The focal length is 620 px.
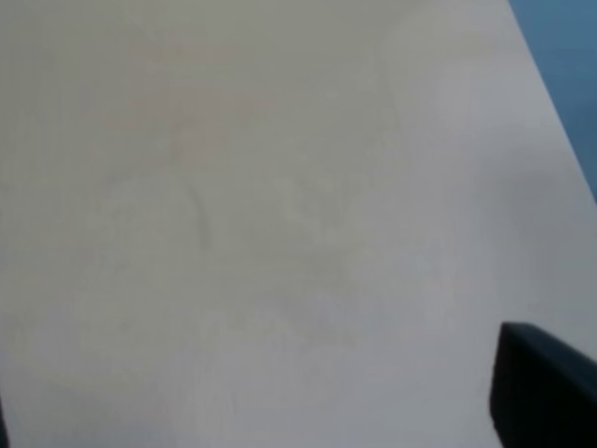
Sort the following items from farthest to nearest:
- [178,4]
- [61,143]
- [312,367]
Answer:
[178,4]
[61,143]
[312,367]

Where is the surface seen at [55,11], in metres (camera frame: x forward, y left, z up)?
(0.570, 0.219, 0.192)

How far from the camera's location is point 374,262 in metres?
0.451

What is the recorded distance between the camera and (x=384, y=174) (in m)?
0.499

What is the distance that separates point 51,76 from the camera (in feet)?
1.719

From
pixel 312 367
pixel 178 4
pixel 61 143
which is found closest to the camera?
pixel 312 367

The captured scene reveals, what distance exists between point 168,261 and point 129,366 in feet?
0.262

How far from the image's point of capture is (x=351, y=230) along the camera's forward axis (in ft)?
1.526

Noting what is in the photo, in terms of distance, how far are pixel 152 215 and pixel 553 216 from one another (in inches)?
12.27

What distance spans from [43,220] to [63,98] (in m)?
0.121

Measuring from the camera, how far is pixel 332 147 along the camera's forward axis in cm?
51.1

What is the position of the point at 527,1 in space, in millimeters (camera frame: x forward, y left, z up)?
(752, -275, 268)

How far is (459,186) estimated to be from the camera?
50.0cm

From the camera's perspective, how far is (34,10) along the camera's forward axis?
0.568 metres

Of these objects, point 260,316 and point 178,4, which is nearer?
point 260,316

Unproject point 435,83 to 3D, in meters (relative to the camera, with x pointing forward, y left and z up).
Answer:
(0.567, -0.125, 0.129)

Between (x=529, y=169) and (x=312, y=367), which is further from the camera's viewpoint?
(x=529, y=169)

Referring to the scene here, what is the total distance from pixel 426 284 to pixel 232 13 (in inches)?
12.77

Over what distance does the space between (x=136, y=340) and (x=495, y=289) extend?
25.4 centimetres

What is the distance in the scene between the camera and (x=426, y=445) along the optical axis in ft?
1.243

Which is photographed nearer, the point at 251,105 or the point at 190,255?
the point at 190,255

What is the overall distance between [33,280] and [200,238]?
11.4 centimetres

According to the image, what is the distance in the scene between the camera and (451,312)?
433 mm
